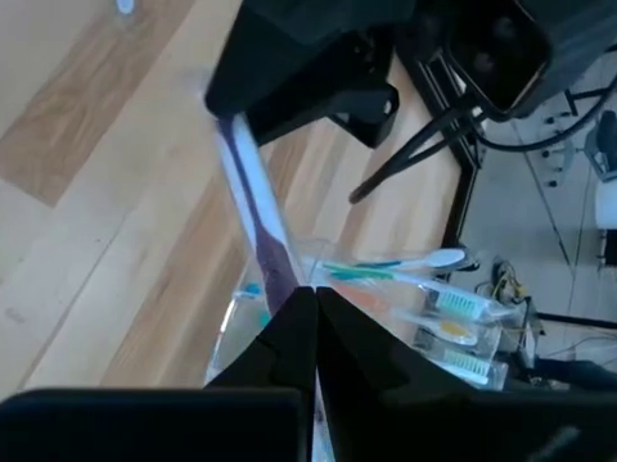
### How far into the scene is the spot at pixel (615, 343), counting from the camera? Use a full sentence.
From where the picture was taken, the spot at pixel (615, 343) is about 3.754 m away.

### How far into the scene is the spot at pixel (581, 253), counting from the camera? Use a full sentence.
From where the picture was taken, the spot at pixel (581, 253) is about 5.355 m away.

### How far into the scene is the spot at pixel (509, 438), counting from the camera? Use a full sentence.
From where the picture was taken, the spot at pixel (509, 438) is about 0.038 m away.

### How far into the scene is the spot at pixel (402, 229), counting from the camera? Use a full sentence.
From where the picture was taken, the spot at pixel (402, 229) is about 0.580 m away.

### How far into the scene is the spot at pixel (67, 60), counting from the camera? Use a full sentence.
From where the picture was taken, the spot at pixel (67, 60) is about 0.255 m away.

### How far into the scene is the spot at pixel (17, 80), counting from the camera? Use a full sentence.
From where the picture was taken, the spot at pixel (17, 80) is about 0.234 m away.

